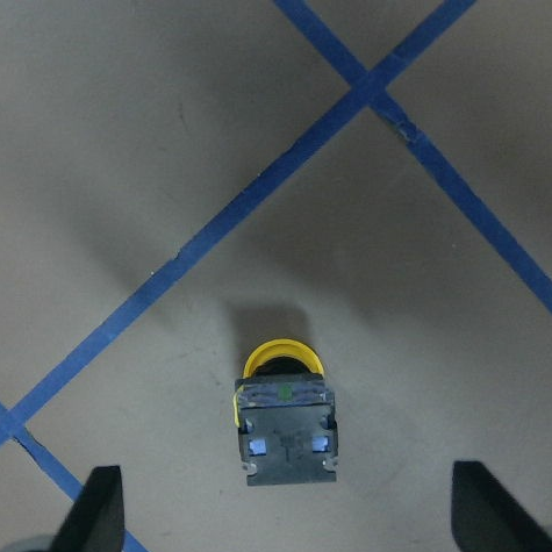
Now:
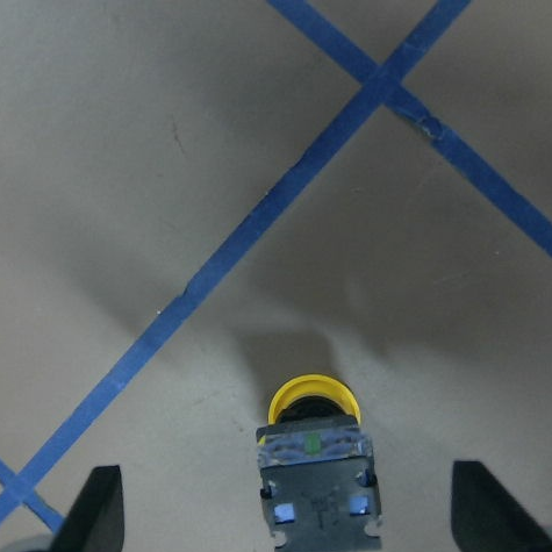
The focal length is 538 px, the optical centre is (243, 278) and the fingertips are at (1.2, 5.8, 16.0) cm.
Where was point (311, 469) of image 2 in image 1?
[283, 411]
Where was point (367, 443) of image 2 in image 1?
[331, 394]
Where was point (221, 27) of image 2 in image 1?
[230, 20]
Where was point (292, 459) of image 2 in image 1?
[267, 403]
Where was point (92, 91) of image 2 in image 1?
[107, 65]
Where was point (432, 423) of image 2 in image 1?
[385, 389]
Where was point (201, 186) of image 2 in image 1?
[200, 163]
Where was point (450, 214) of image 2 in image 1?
[417, 209]
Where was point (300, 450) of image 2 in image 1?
[274, 397]
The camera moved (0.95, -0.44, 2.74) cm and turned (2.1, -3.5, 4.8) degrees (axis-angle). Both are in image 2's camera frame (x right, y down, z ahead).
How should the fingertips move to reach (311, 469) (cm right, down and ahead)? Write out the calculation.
Same point in image 1: (283, 411)
Lens distortion: small
Corrected for the turn = (283, 411) rotated by (-2.1, 3.5, -4.8) degrees = (329, 428)
Shift in y = 428 - 469 = -41 px
Pixels from centre = 428 - 278 = 150 px
Depth = (focal length · move down - pixels from centre · move ahead) / shift = (538 · (-0.44) - 150 · 2.74) / (-41) = (-236.72 - 411) / (-41) = -647.72 / (-41) = 15.8 cm
Right of the camera = (x - centre x) · depth / focal length = (311 - 243) · 15.8 / 538 = 2.0 cm
Down from the camera = (y - centre y) · depth / focal length = (469 - 278) · 15.8 / 538 = 5.6 cm
Offset = (right, down, depth) - fingertips = (2.0, 5.6, 15.8) - (1.2, 5.8, 16.0) = (0.8, -0.2, -0.2) cm
Between the fingers? yes
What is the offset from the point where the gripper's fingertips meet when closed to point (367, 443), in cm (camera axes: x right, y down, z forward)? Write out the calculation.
Same point in image 1: (331, 394)
Lens distortion: small
Corrected for the turn = (331, 394) rotated by (-2.1, 3.5, -4.8) degrees = (376, 407)
Shift in y = 407 - 443 = -36 px
Pixels from centre = 407 - 278 = 129 px
Depth = (focal length · move down - pixels from centre · move ahead) / shift = (538 · (-0.44) - 129 · 2.74) / (-36) = (-236.72 - 353.46) / (-36) = -590.18 / (-36) = 16.4 cm
Right of the camera = (x - centre x) · depth / focal length = (367 - 243) · 16.4 / 538 = 3.8 cm
Down from the camera = (y - centre y) · depth / focal length = (443 - 278) · 16.4 / 538 = 5.0 cm
Offset = (right, down, depth) - fingertips = (3.8, 5.0, 16.4) - (1.2, 5.8, 16.0) = (2.6, -0.8, 0.4) cm
Between the fingers? maybe
